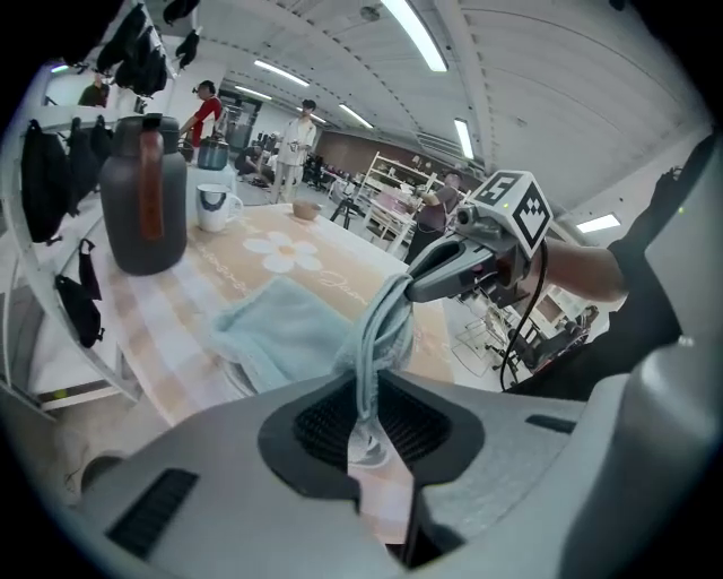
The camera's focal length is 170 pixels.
### For this image, determine the depth of the surface at (304, 228).
51.6 cm

### the depth at the surface at (245, 383)?
14.4 cm

### What's the z-distance of the surface at (506, 192) from the camera?
13.0 cm

